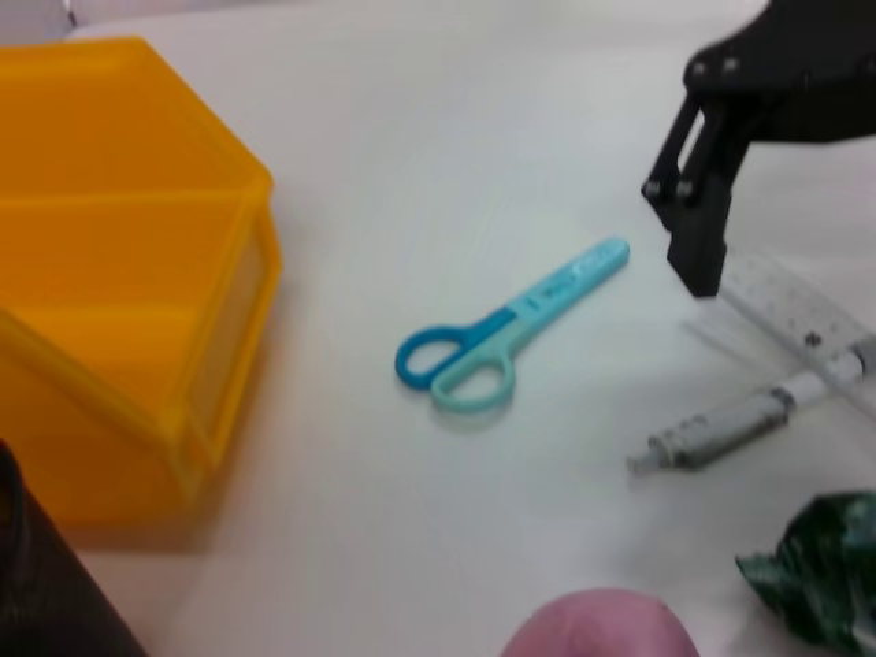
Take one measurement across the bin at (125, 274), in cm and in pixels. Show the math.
Physical span: about 17.7 cm
Edge pixels: (140, 40), (140, 535)
Apparent span = 535 - 40 = 495 px
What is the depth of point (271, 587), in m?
0.28
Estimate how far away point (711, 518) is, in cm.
27.6
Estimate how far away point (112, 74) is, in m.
0.31
